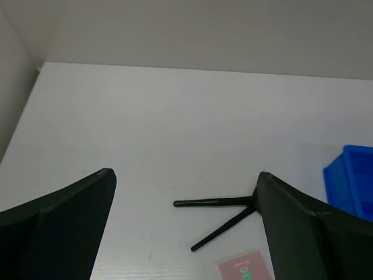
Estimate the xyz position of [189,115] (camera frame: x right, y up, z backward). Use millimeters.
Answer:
(7, 51, -566)

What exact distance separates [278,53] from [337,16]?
0.131m

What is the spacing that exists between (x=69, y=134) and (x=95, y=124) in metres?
0.055

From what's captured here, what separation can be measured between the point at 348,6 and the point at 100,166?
56.2cm

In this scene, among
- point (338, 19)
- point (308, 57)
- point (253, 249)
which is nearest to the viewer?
point (253, 249)

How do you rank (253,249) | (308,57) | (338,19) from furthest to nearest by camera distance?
(308,57) > (338,19) > (253,249)

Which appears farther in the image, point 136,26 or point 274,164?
point 136,26

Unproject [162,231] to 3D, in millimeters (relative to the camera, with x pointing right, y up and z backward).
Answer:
(-39, -151, -434)

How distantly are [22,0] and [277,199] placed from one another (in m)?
0.621

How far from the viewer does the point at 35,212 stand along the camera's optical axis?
3.39 inches

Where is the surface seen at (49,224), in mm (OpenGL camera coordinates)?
(-45, -28, -86)

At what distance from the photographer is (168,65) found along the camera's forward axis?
2.129 feet

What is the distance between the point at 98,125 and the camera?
1.786 ft

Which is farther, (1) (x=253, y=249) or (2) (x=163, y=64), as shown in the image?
(2) (x=163, y=64)

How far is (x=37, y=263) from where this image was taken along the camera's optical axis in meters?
0.080

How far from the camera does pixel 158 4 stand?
1.703 feet

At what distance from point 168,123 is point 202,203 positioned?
0.604 ft

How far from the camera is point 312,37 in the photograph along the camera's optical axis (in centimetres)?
56.3

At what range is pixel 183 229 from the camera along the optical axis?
43.7 centimetres

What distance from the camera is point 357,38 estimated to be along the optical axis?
1.827ft

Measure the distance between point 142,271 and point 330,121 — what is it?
48.6 centimetres

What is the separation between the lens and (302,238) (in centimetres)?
8.6
